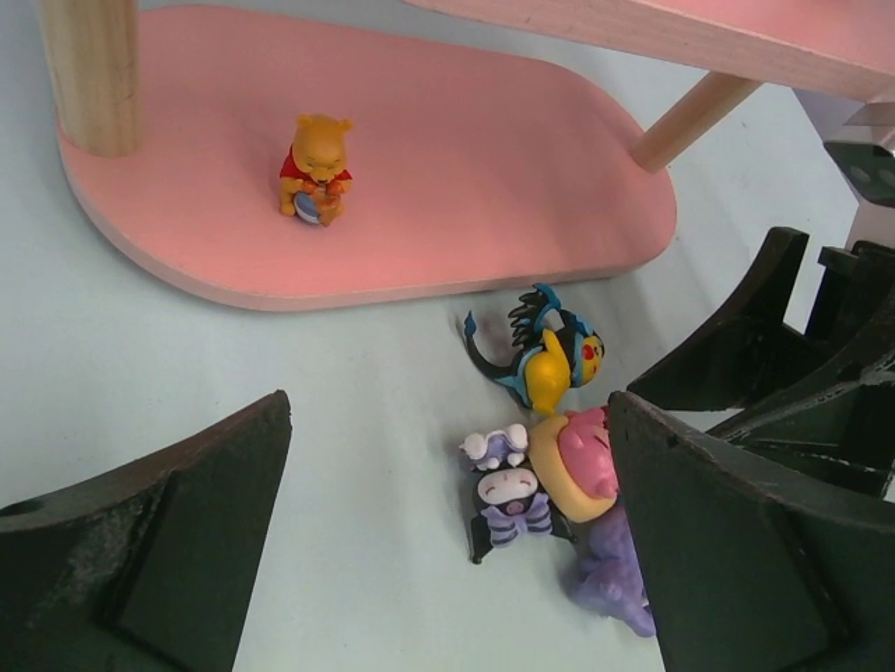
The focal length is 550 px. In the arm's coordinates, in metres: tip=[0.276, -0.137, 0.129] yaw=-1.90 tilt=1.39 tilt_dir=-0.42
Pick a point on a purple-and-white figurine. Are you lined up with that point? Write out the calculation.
Purple-and-white figurine: pixel (492, 448)
Going straight down, the gripper lands at: (332, 493)
Gap right in the image ≈ 0.069 m
Gap up in the image ≈ 0.023 m
Image right, in the arm's axes = (cos(yaw), sin(yaw)) = (cos(-1.90), sin(-1.90)) = (-0.323, -0.946)
Image up, in the arm's axes = (-sin(yaw), cos(yaw)) = (0.946, -0.323)
Move = gap right * image right + gap up * image up = 0.069 * (-0.323, -0.946) + 0.023 * (0.946, -0.323) = (-0.001, -0.073) m
Target = tip + move = (0.276, -0.137) + (-0.001, -0.073) = (0.275, -0.210) m
Length of the move = sqrt((-0.001)^2 + (-0.073)^2) = 0.073 m
Lined up (within 0.02 m)? 0.073 >= 0.02, so no
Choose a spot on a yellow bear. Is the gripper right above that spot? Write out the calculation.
Yellow bear: pixel (315, 178)
Going straight down, the gripper lands at: (332, 493)
Gap right in the image ≈ -0.036 m
Gap up in the image ≈ 0.121 m
Image right, in the arm's axes = (cos(yaw), sin(yaw)) = (cos(-1.90), sin(-1.90)) = (-0.323, -0.946)
Image up, in the arm's axes = (-sin(yaw), cos(yaw)) = (0.946, -0.323)
Move = gap right * image right + gap up * image up = -0.036 * (-0.323, -0.946) + 0.121 * (0.946, -0.323) = (0.126, -0.005) m
Target = tip + move = (0.276, -0.137) + (0.126, -0.005) = (0.402, -0.142) m
Length of the move = sqrt(0.126^2 + (-0.005)^2) = 0.126 m
Lined up (within 0.02 m)? 0.126 >= 0.02, so no
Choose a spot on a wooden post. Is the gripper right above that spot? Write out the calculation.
Wooden post: pixel (91, 48)
Going straight down, the gripper lands at: (332, 493)
Gap right in the image ≈ -0.120 m
Gap up in the image ≈ 0.123 m
Image right, in the arm's axes = (cos(yaw), sin(yaw)) = (cos(-1.90), sin(-1.90)) = (-0.323, -0.946)
Image up, in the arm's axes = (-sin(yaw), cos(yaw)) = (0.946, -0.323)
Move = gap right * image right + gap up * image up = -0.120 * (-0.323, -0.946) + 0.123 * (0.946, -0.323) = (0.155, 0.074) m
Target = tip + move = (0.276, -0.137) + (0.155, 0.074) = (0.431, -0.063) m
Length of the move = sqrt(0.155^2 + 0.074^2) = 0.172 m
Lined up (within 0.02 m)? 0.172 >= 0.02, so no
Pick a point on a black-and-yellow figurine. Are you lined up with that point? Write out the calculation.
Black-and-yellow figurine: pixel (557, 360)
Going straight down, the gripper lands at: (332, 493)
Gap right in the image ≈ 0.105 m
Gap up in the image ≈ 0.073 m
Image right, in the arm's axes = (cos(yaw), sin(yaw)) = (cos(-1.90), sin(-1.90)) = (-0.323, -0.946)
Image up, in the arm's axes = (-sin(yaw), cos(yaw)) = (0.946, -0.323)
Move = gap right * image right + gap up * image up = 0.105 * (-0.323, -0.946) + 0.073 * (0.946, -0.323) = (0.035, -0.123) m
Target = tip + move = (0.276, -0.137) + (0.035, -0.123) = (0.311, -0.260) m
Length of the move = sqrt(0.035^2 + (-0.123)^2) = 0.128 m
Lined up (within 0.02 m)? 0.128 >= 0.02, so no
